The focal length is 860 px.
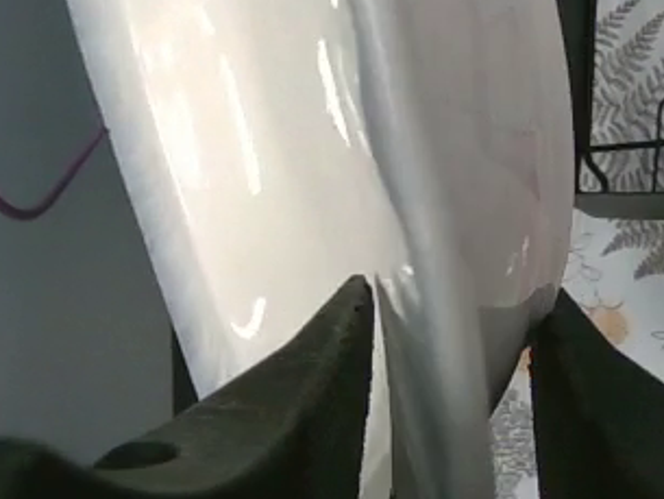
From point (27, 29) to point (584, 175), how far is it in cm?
49.7

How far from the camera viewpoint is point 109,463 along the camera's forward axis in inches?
3.06

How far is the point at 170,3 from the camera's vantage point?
0.182 metres

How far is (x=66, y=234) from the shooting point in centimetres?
63.7

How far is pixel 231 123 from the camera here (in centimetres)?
18.4

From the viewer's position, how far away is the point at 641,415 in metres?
0.084

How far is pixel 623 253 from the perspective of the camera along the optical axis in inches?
15.00

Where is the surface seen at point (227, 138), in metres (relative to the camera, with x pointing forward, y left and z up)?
(0.187, 0.022, 0.024)

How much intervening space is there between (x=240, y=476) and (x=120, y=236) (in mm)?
549

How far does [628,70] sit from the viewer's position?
39.0 centimetres

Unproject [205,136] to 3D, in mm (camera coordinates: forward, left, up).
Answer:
(192, 27, 25)

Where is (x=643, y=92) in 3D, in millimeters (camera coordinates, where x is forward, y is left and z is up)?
(384, -146, 74)

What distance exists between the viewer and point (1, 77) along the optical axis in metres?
0.717

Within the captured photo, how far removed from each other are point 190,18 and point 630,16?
28.1 centimetres

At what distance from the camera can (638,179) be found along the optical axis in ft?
1.245

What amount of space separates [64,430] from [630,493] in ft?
1.928
